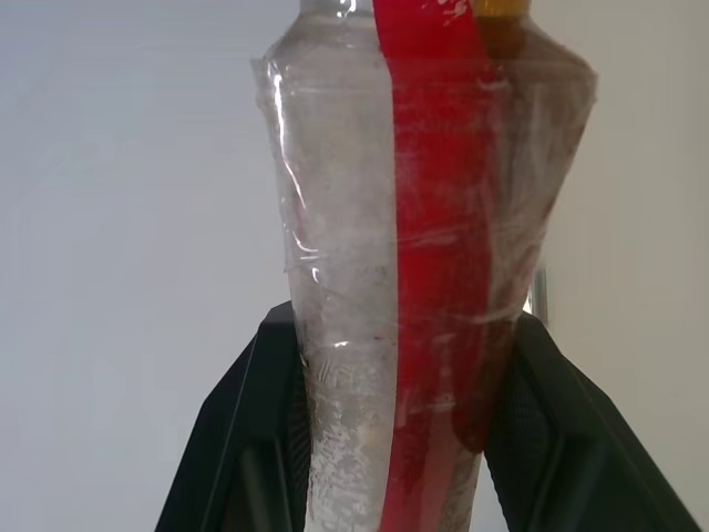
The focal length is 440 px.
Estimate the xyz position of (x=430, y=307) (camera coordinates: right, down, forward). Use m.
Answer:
(0.011, 0.005, 0.062)

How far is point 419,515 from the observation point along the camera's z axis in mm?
82

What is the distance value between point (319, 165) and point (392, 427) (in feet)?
0.141

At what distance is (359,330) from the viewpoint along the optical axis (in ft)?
0.213

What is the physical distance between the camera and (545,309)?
1.477 feet

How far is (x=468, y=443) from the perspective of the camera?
0.248 ft

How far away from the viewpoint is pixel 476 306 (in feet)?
0.207

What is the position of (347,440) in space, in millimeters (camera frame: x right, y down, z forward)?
(-2, 29, 75)

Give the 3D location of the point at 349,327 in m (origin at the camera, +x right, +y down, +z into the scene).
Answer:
(-0.001, 0.009, 0.065)

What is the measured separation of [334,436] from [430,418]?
17mm

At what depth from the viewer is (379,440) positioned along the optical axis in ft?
0.240

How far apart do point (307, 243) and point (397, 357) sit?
22mm

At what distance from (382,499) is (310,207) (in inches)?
2.17

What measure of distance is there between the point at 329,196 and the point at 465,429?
0.147 feet

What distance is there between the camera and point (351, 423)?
7.3 centimetres

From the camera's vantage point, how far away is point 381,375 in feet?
0.221

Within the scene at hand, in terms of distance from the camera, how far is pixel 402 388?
0.068 m
